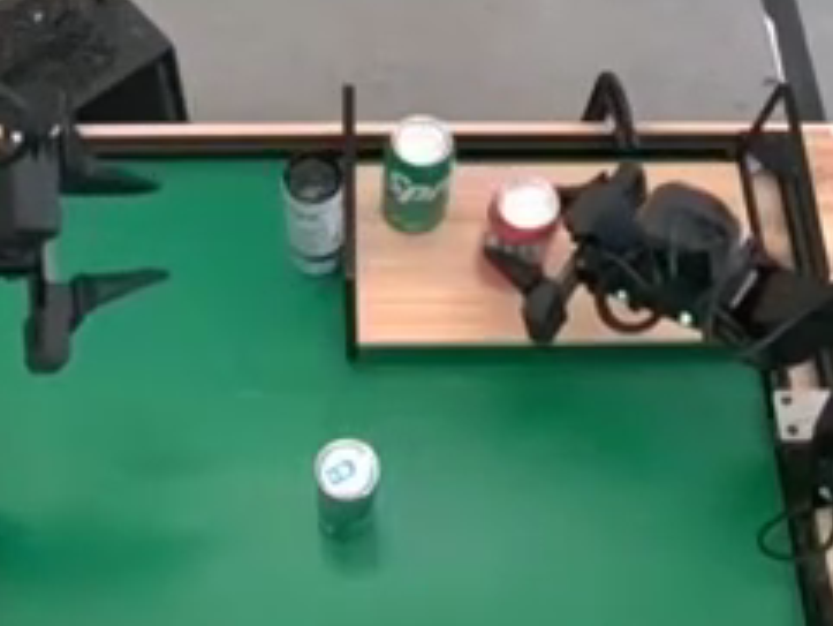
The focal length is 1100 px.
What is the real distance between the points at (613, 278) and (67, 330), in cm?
48.2
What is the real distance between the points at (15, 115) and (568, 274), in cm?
49.5
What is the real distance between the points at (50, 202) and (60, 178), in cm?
9.4
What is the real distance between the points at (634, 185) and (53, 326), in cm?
54.6
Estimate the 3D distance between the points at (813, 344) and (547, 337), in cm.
21.1
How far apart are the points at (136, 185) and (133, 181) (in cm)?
0.4
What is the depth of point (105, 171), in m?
0.738
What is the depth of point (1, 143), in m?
0.654
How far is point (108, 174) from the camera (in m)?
0.738
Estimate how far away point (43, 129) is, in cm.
71.1
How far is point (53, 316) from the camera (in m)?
0.681
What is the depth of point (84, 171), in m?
0.727
